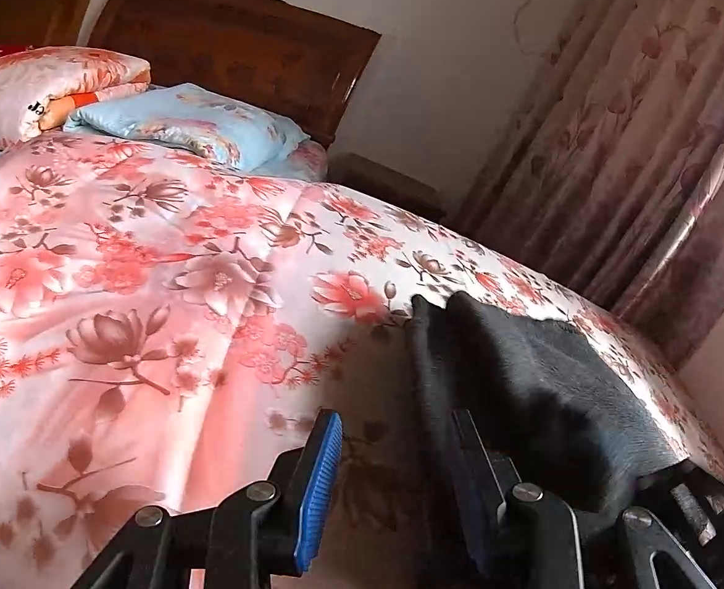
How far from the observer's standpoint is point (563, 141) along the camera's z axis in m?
1.175

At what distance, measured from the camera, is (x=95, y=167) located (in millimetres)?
338

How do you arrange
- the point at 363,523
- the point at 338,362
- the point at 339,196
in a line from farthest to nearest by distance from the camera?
the point at 339,196, the point at 338,362, the point at 363,523

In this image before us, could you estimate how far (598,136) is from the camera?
0.980m

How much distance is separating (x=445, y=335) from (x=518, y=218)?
4.096ft

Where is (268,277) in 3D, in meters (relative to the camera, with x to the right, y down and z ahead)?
(-0.075, -0.014, 0.299)

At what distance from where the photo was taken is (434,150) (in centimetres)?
177.7

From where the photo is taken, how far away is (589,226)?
929 mm

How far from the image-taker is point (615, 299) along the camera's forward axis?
2.446ft

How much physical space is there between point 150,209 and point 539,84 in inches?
68.66

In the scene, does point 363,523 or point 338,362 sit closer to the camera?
point 363,523

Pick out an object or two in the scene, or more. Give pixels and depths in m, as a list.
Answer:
- black knit garment (525, 369): 0.218 m
- floral quilt (124, 289): 0.223 m
- wooden headboard (235, 48): 1.431 m
- flowered curtain (679, 104): 0.635 m

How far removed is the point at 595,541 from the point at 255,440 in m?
0.165

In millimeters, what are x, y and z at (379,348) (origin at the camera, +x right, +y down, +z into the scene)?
(14, 41, 290)

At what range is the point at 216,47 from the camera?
55.88 inches

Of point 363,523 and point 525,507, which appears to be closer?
point 525,507

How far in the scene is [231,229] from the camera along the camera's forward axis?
32.6cm

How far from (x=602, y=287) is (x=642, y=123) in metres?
0.522
